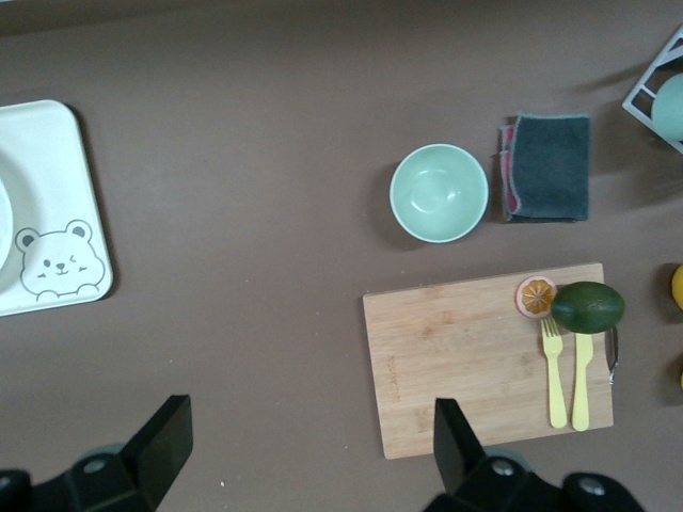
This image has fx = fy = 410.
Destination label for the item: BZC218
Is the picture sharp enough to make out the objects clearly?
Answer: Yes, the objects are in reasonably clear focus.
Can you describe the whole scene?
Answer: A grayish-brown tabletop is seen from above, set out with kitchen items such as a pale green bowl, a folded dark cloth and a wooden board holding produce and yellow cutlery. A white tray with a bear drawing sits at the left, and part of a white rack shows at the upper right. Black gripper parts reach in from the bottom edge.
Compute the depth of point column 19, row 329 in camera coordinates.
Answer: around 57 cm
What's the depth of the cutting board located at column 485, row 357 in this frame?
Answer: around 57 cm
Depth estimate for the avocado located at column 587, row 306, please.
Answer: around 50 cm
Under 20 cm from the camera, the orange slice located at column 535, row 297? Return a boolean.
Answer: false
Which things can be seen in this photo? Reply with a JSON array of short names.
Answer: ["white tray with a bear drawing", "green bowl", "folded cloth", "wooden cutting board", "avocado", "citrus slice", "yellow fork", "yellow knife", "white rack", "yellow objects at the right edge", "black gripper parts"]
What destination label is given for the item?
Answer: BZC218
